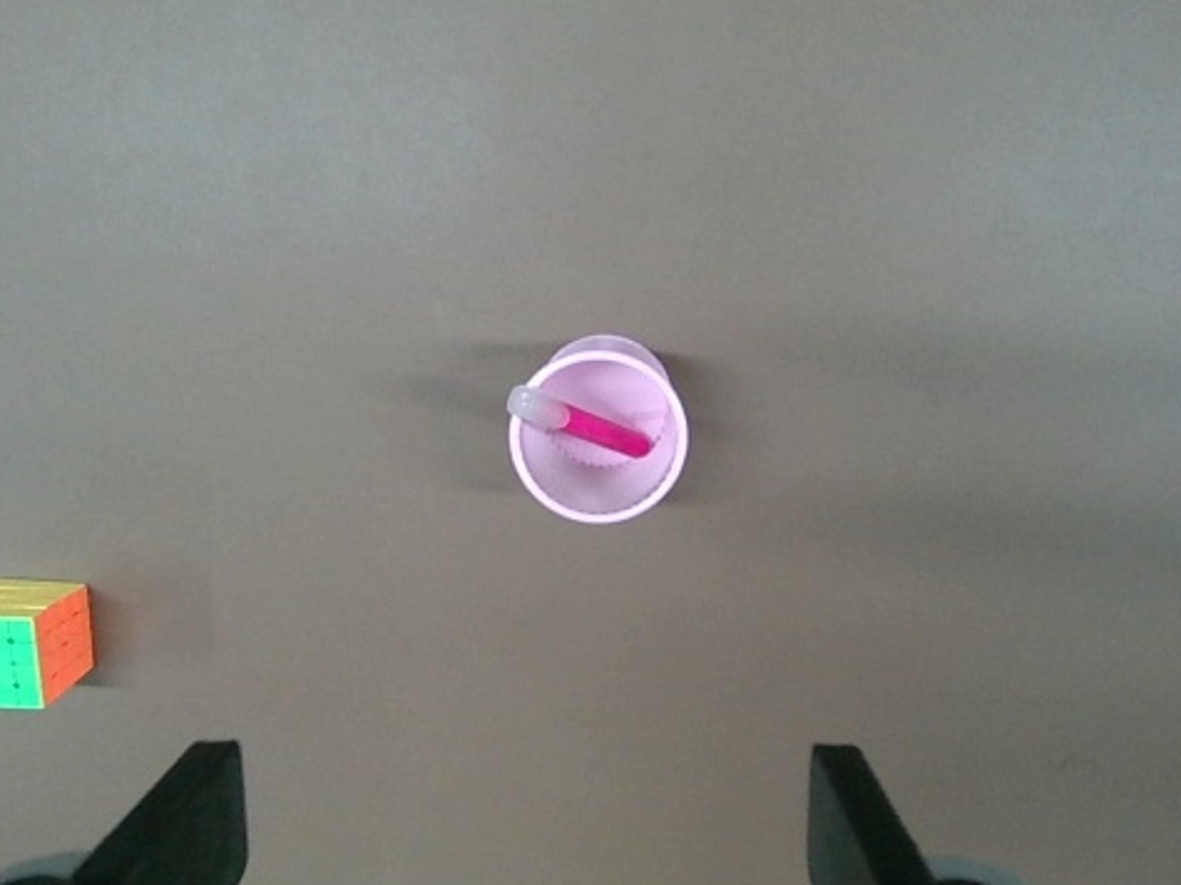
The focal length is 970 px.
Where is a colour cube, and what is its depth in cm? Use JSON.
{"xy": [16, 642], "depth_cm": 56.9}
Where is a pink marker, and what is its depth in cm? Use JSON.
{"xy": [528, 403], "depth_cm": 47.6}
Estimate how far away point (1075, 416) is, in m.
0.57
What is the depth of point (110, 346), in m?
0.59
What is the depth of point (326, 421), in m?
0.59
